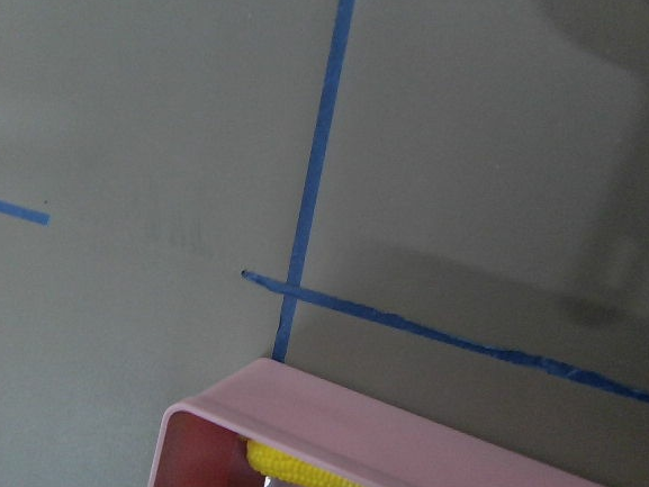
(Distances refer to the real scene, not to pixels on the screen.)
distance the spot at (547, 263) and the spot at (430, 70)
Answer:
about 13.2 cm
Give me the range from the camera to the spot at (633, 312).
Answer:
about 29.9 cm
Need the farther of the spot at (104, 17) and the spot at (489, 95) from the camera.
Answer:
the spot at (104, 17)
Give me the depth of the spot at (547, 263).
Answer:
about 30.8 cm
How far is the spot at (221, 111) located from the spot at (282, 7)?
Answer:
about 7.7 cm
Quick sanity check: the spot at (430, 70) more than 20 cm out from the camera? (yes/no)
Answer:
yes
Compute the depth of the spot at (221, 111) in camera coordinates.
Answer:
about 35.1 cm
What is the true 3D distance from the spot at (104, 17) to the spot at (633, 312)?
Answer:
about 39.0 cm
